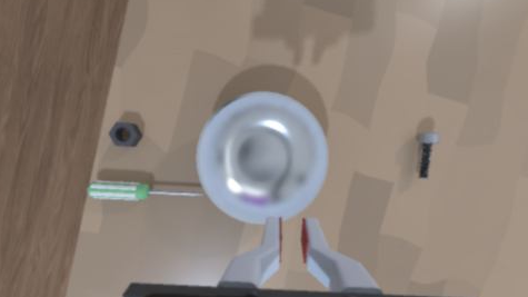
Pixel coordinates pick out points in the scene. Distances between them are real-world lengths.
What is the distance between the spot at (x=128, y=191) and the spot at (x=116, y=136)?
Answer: 6.2 cm.
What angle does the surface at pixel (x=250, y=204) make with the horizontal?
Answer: 48°.
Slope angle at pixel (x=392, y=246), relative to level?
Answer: 0°.
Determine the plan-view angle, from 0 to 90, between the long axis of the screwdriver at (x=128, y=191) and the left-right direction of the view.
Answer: 4°.
